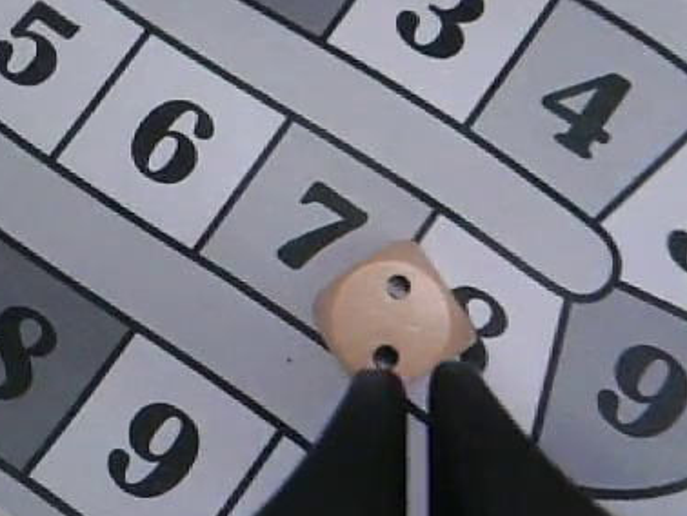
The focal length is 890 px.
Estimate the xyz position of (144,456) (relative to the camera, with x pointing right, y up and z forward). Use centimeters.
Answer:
(-5.0, -5.0, 23.1)

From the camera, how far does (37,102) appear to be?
248mm

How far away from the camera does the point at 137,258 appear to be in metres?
0.24

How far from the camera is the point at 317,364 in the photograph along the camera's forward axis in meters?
0.23

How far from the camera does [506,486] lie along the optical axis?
83 millimetres

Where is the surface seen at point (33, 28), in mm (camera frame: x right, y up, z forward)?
(-86, 64, 251)

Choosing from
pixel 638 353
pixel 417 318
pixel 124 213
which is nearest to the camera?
pixel 417 318

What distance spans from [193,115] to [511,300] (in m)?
0.10

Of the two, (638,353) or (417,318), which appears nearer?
(417,318)

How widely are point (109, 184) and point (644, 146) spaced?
14.0cm

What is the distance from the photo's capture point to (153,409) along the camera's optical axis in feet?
0.76

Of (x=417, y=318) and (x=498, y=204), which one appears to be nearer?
(x=417, y=318)

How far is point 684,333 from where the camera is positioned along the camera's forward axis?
21.9 cm

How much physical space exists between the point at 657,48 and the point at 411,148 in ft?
0.22

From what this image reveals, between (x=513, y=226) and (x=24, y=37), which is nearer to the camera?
(x=513, y=226)

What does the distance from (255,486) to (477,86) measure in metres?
0.12

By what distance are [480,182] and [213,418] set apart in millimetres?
91

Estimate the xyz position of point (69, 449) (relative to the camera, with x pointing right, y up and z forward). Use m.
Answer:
(-0.069, -0.048, 0.233)

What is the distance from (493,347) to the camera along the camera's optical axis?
0.22m

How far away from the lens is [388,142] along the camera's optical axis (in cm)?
23.4

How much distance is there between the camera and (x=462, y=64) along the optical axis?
0.23 m

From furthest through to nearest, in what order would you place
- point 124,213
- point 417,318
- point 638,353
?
point 124,213
point 638,353
point 417,318

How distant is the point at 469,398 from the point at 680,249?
13.8cm
